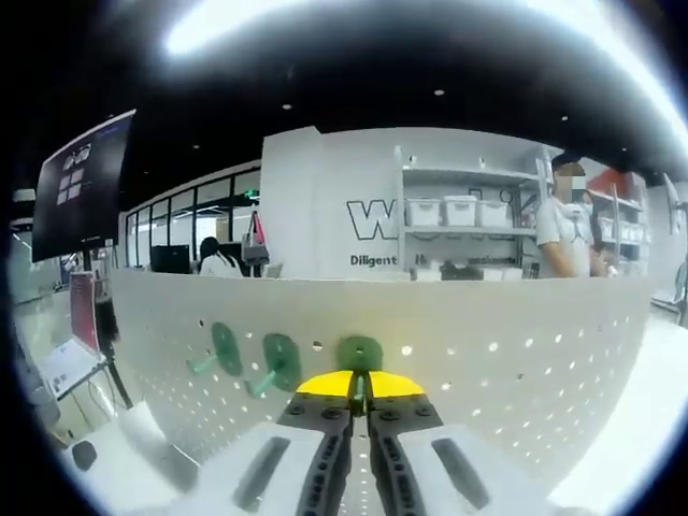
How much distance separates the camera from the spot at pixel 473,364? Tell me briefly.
The depth of the spot at pixel 473,364 is 0.1m.
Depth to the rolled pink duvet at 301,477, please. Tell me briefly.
The camera can't see the rolled pink duvet from here.
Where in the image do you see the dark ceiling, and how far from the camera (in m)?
355,86, 1.7m
